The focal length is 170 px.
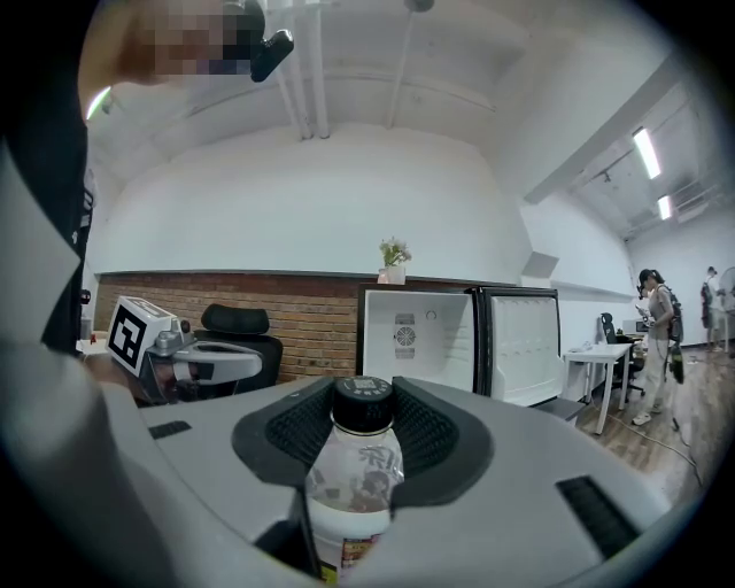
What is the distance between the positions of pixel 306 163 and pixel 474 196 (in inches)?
59.12

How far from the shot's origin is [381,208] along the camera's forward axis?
118.6 centimetres

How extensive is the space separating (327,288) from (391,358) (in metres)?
0.68

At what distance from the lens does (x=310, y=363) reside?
3.559 ft

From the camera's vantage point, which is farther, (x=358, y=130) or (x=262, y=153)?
(x=358, y=130)

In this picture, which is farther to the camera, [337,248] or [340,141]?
[340,141]

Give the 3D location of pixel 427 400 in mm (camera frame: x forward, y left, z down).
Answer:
(75, -30, 54)

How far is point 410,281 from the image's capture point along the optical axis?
1117 millimetres

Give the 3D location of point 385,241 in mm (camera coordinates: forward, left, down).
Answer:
(813, -89, -239)

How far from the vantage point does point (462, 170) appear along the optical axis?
4.442ft

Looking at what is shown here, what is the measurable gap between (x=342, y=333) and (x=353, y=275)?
0.40 m

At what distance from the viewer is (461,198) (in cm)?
126.8

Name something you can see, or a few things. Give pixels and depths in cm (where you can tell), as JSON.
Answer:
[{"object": "fridge", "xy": [427, 337], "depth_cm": 74.3}, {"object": "clear bottle", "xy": [354, 484]}]

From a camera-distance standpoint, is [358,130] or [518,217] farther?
[358,130]

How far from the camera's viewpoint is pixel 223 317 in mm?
761

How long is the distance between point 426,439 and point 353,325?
3.638ft

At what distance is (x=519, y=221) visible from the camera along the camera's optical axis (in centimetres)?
111.5

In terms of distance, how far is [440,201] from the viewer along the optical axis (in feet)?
4.07
